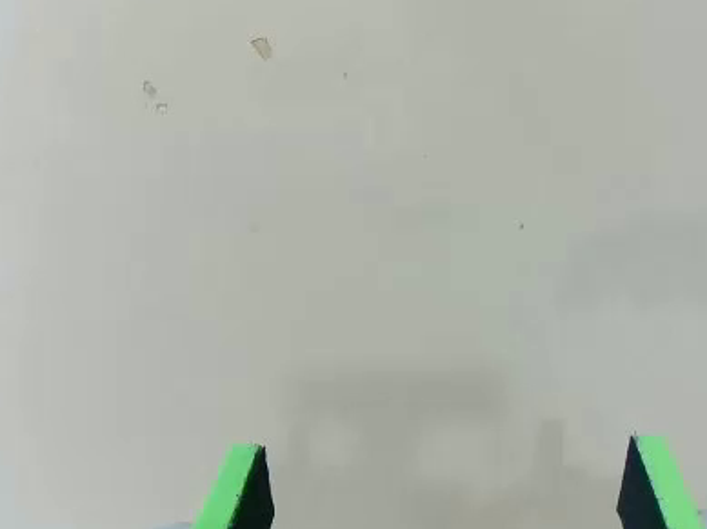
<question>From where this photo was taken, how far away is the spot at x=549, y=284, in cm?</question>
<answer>23.7 cm from the camera.</answer>
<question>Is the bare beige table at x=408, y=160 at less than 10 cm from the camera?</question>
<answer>No.</answer>
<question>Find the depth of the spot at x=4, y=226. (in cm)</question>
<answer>Close to 30.3 cm.</answer>
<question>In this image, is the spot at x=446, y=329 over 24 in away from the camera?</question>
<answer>No.</answer>
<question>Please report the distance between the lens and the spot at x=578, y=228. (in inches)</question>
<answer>Close to 9.3 in.</answer>
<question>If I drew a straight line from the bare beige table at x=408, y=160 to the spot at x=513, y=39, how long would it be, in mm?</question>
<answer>roughly 67 mm</answer>
